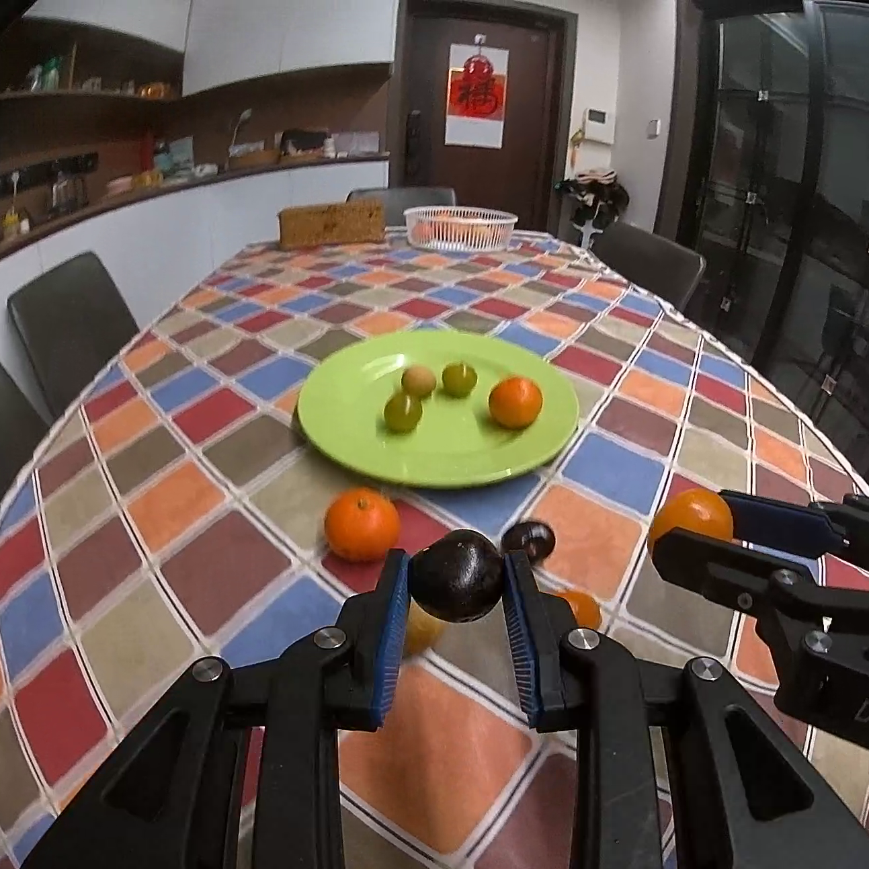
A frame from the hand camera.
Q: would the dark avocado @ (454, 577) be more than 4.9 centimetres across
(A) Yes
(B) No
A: B
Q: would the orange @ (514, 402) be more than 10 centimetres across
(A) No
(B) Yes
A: A
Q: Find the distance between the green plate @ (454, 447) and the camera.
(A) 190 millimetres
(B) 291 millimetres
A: B
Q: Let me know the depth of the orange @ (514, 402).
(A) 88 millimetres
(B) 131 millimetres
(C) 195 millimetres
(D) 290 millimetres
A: D
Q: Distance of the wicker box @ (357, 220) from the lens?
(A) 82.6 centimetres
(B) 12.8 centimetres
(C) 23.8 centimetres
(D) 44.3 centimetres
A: A
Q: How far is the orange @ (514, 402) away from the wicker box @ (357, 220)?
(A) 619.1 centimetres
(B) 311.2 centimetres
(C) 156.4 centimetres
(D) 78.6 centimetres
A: D
